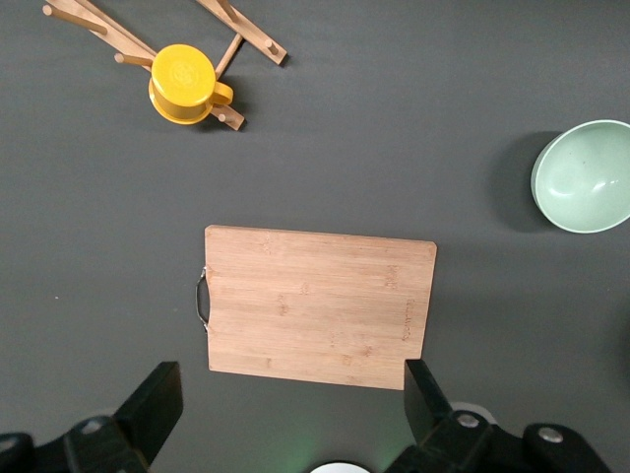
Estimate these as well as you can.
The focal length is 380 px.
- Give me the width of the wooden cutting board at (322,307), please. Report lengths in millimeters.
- around 325 millimeters
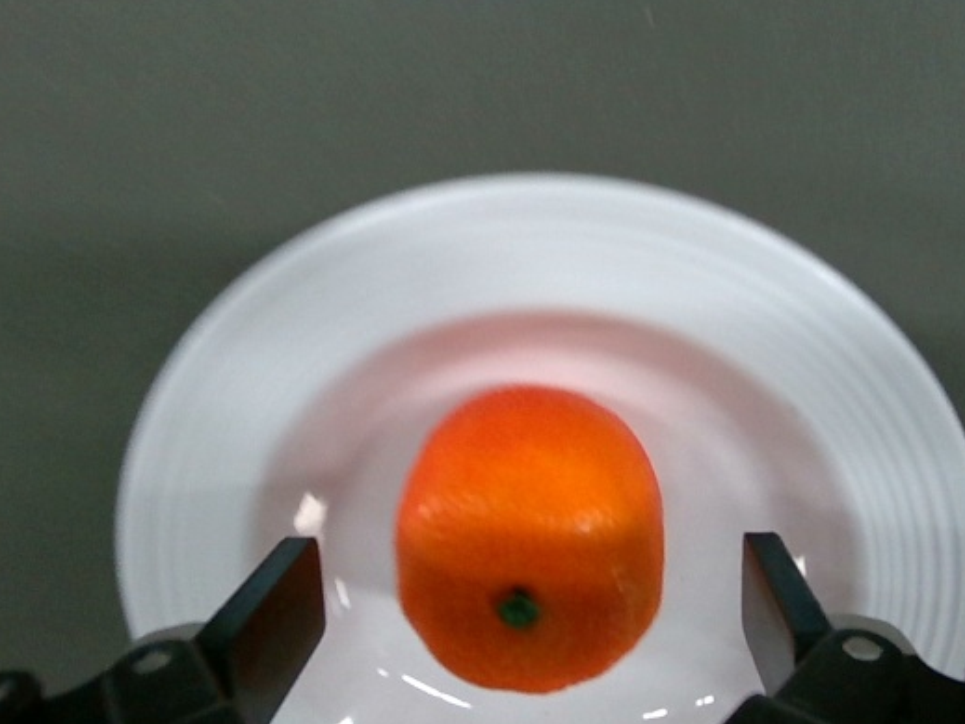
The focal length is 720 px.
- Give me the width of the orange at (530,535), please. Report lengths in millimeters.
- around 57 millimeters
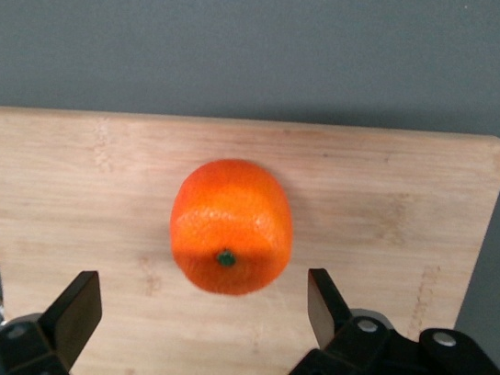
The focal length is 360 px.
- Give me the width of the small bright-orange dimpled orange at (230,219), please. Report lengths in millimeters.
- around 62 millimeters
